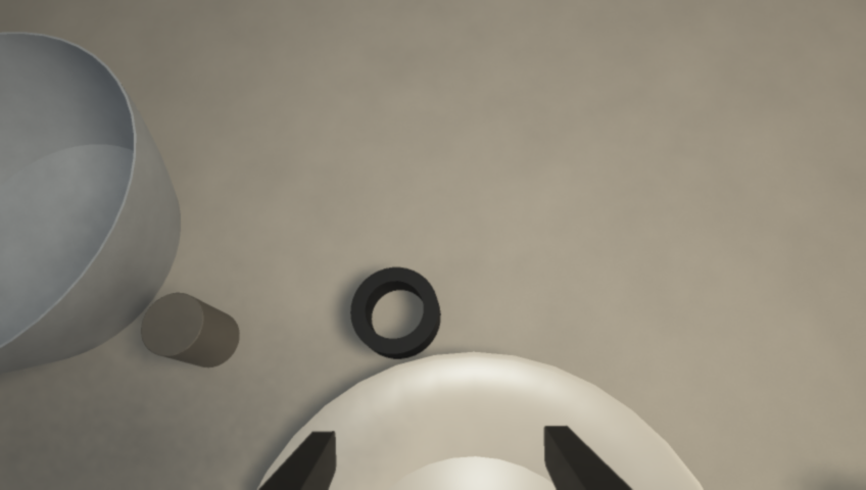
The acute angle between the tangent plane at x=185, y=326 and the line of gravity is 90 deg.
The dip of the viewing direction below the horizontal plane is 69 deg.
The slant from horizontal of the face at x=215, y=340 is 90 deg.
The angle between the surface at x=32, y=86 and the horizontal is 74 deg.
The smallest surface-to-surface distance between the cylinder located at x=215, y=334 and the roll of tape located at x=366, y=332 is 70 mm.
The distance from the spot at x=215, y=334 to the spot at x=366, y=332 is 79 mm.
